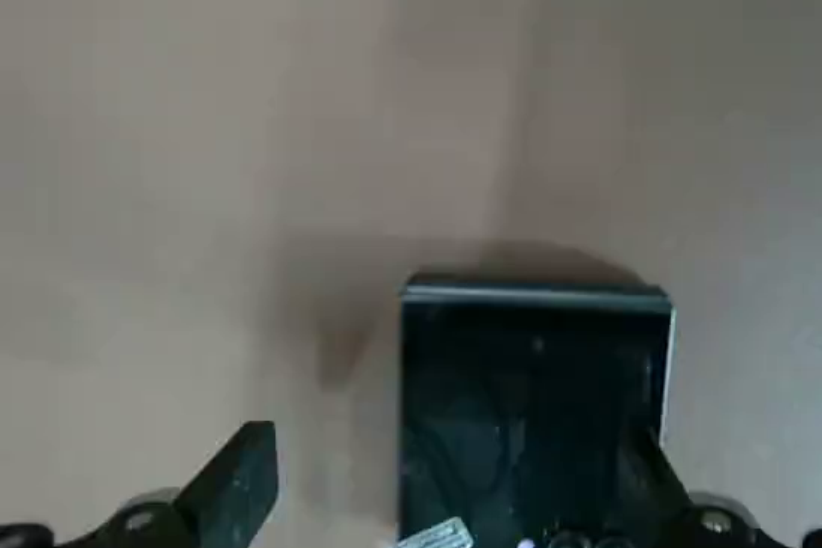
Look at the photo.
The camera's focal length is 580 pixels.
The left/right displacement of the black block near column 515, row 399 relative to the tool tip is 17 millimeters to the right.
